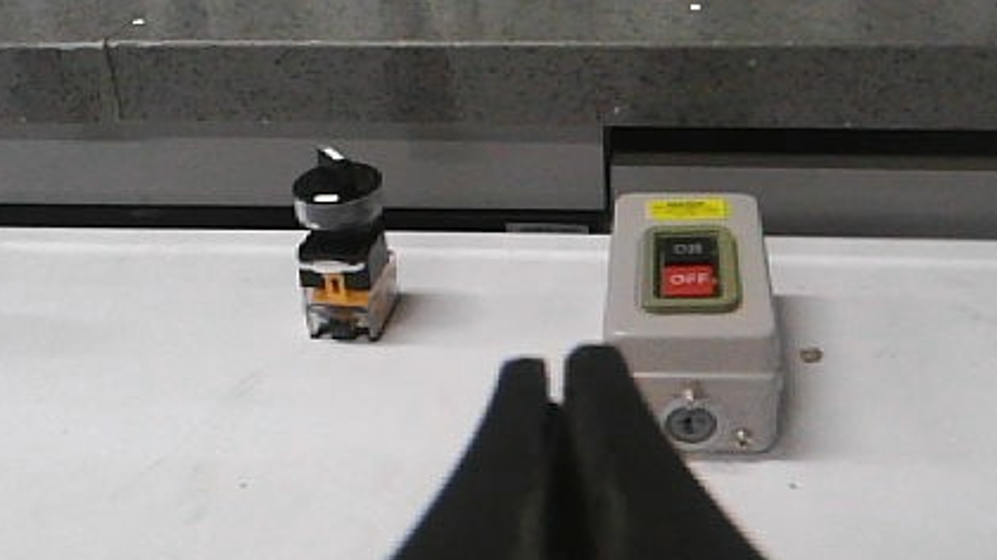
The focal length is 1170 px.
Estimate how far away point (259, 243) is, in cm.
54.3
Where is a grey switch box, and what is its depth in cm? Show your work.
Location: (691, 328)
Opposite edges: (604, 322), (775, 322)
Apparent size = 775 - 604 = 171 px
Actual size ≈ 5.6 cm
Depth = focal length · actual size / apparent size = 1170 · 5.6 / 171 = 38.3 cm
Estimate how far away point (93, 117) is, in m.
0.535
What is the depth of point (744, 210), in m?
0.448
